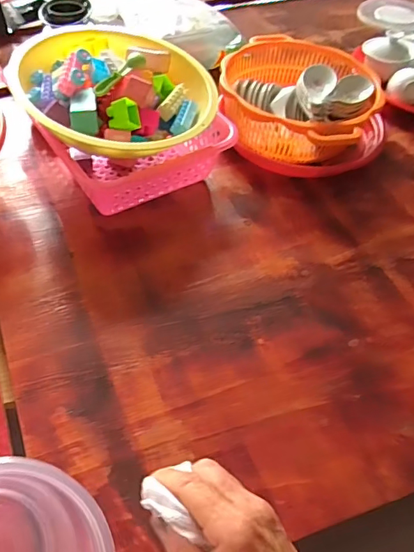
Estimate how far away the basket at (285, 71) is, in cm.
70.8
